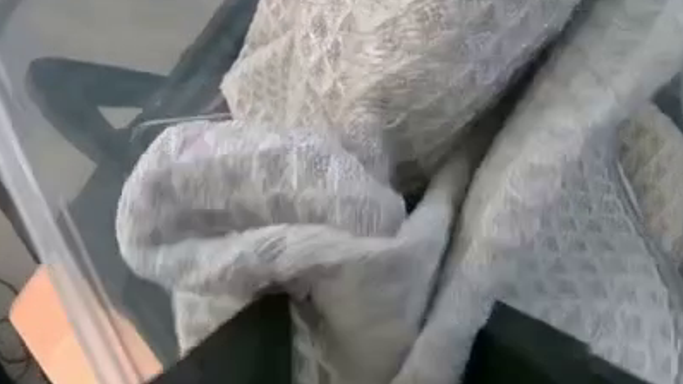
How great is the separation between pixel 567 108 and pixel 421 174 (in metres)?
0.028

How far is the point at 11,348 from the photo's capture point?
1615 millimetres

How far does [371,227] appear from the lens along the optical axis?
0.285 ft

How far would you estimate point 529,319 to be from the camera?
0.086 meters

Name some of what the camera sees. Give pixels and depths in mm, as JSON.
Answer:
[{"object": "bunched white towel", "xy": [452, 234], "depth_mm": 96}]

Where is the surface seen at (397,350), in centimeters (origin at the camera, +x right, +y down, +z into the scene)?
(0.9, 2.5, 8.7)

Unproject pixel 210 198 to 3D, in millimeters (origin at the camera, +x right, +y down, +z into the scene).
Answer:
(-21, 1, 89)

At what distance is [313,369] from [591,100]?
66 mm

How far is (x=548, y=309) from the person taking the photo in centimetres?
9.8

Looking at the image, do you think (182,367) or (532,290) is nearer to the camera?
(182,367)

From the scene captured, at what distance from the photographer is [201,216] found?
0.090m

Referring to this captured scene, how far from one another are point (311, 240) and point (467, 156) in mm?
38

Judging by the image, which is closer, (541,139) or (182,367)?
(182,367)

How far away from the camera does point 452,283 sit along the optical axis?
89mm

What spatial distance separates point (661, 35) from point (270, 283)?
7.8 centimetres

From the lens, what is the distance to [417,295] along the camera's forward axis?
0.281 ft

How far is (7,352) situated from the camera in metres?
1.615
